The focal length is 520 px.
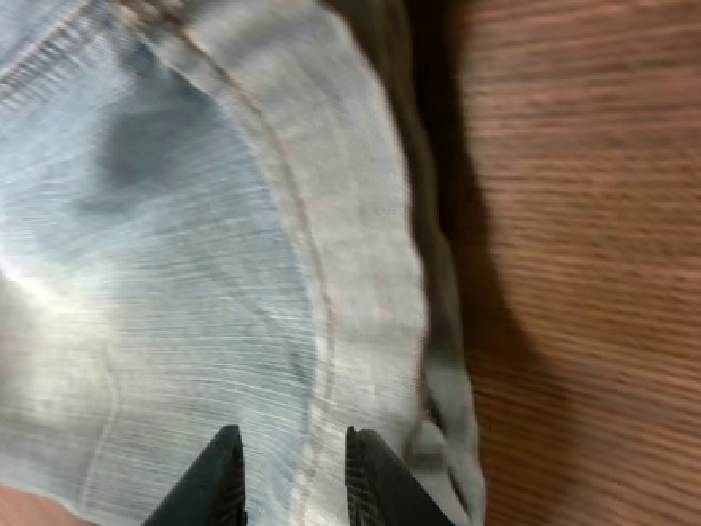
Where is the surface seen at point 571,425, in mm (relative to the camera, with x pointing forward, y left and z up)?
(108, -44, -33)

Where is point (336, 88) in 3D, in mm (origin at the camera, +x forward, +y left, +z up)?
(101, 3, 34)

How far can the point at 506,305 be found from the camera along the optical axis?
0.110 metres

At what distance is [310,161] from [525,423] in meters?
0.073

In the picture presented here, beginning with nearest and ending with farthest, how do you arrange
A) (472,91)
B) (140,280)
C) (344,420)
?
1. (472,91)
2. (344,420)
3. (140,280)

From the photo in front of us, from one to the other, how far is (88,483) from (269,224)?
0.158 meters

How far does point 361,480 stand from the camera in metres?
0.080

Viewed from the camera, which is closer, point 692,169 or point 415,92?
point 692,169

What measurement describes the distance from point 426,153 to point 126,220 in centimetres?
11.1

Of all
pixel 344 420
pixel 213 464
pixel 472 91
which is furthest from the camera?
pixel 344 420

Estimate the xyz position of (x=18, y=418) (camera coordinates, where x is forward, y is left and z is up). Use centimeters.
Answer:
(24.2, 16.5, -7.8)

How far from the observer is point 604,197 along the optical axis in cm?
9.4

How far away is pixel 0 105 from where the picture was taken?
17.7cm

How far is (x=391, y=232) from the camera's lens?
109 mm

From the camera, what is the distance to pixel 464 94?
4.06 inches

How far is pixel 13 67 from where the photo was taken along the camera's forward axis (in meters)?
0.161

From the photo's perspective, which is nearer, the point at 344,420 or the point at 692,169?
the point at 692,169

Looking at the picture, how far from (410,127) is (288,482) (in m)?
0.109

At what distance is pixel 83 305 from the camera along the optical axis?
20.9 centimetres

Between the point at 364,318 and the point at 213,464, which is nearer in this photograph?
the point at 213,464

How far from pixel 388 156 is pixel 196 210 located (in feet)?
0.236

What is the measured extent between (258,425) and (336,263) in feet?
0.228

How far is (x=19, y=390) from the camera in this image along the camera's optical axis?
24.6cm
